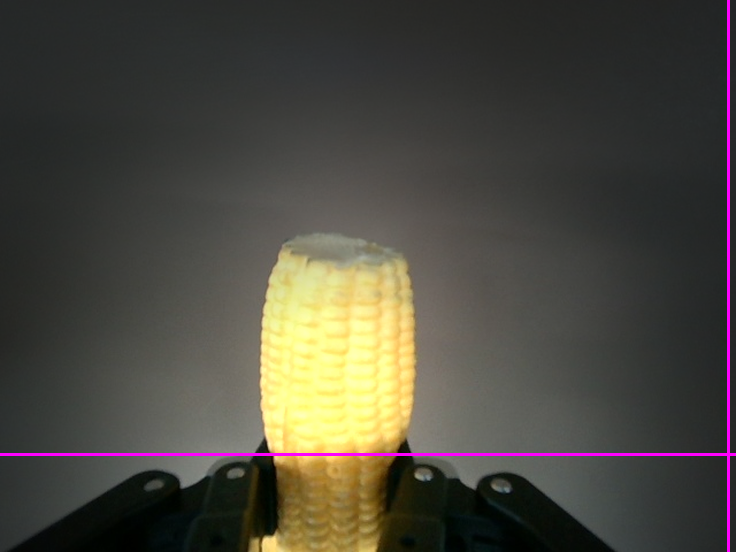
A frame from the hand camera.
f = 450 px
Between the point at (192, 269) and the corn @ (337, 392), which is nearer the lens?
the corn @ (337, 392)
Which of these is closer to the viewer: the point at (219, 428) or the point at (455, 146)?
the point at (455, 146)
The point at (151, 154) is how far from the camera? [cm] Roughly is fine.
roughly 23 cm
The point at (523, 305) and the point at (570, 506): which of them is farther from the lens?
the point at (570, 506)
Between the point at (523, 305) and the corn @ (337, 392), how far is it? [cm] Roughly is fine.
roughly 16 cm
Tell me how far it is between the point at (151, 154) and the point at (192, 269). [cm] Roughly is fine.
roughly 6 cm
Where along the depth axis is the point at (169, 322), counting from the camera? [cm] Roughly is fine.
roughly 26 cm
